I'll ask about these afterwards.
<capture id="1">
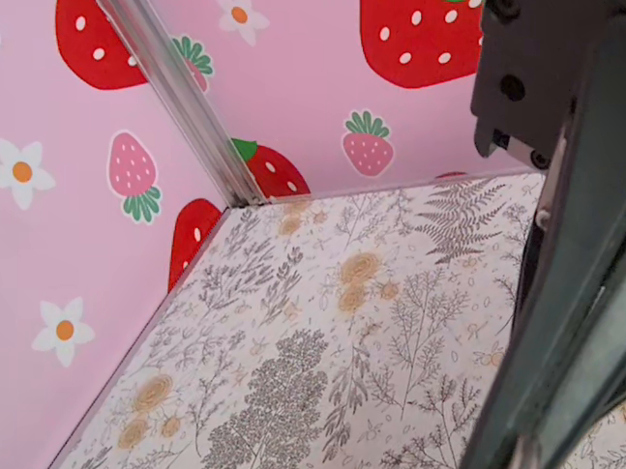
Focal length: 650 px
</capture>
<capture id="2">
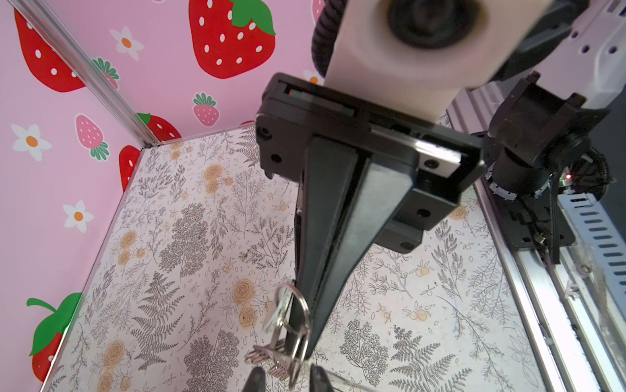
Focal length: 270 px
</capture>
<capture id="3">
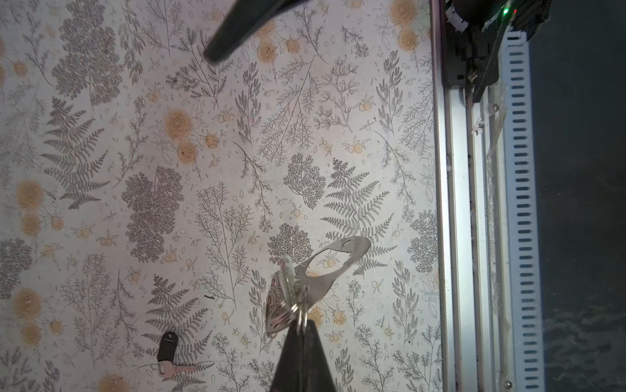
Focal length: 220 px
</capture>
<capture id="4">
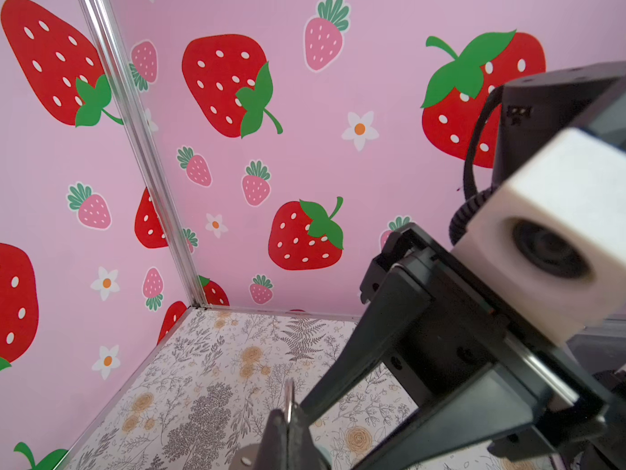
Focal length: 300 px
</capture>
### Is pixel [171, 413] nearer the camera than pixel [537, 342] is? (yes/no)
No.

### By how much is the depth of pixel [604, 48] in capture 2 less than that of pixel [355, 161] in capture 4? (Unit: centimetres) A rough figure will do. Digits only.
31

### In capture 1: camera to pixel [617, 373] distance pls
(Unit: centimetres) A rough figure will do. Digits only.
9

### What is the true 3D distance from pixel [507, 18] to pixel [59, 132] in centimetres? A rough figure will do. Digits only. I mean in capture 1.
68

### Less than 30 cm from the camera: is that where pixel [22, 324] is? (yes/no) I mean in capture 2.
No.

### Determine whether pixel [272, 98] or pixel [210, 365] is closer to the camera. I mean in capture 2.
pixel [272, 98]

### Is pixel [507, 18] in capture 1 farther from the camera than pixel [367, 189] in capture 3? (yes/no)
No.

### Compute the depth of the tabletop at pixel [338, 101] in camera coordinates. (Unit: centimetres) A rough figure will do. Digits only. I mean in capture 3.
31

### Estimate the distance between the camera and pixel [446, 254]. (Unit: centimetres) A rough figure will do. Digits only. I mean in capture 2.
40

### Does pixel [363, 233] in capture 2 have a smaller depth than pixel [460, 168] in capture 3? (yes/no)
Yes.

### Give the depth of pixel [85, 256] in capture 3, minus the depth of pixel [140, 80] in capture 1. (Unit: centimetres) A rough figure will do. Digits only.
-51

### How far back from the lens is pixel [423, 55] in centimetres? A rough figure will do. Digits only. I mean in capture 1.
69

